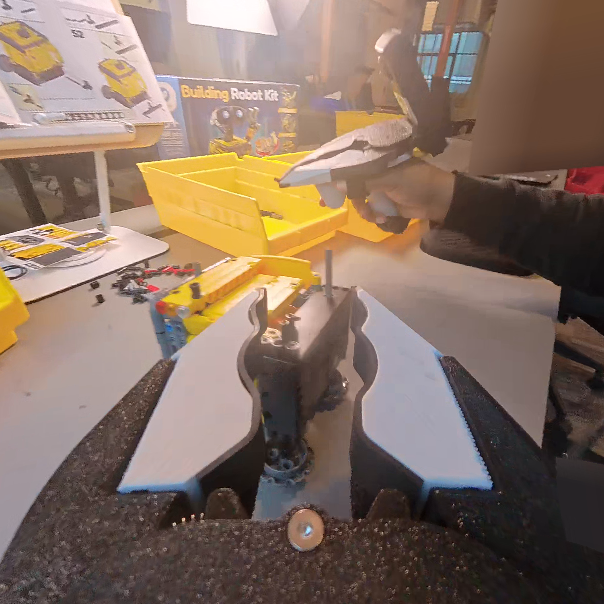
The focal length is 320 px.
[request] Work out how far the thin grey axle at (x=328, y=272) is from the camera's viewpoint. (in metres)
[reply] 0.234
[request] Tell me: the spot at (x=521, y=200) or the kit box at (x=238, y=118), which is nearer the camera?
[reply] spot at (x=521, y=200)
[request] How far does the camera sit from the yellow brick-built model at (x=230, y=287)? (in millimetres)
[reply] 229
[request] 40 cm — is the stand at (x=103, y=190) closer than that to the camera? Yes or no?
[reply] no
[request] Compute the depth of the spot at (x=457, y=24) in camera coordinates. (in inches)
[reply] 199.7
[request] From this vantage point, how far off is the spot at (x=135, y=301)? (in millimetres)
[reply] 397
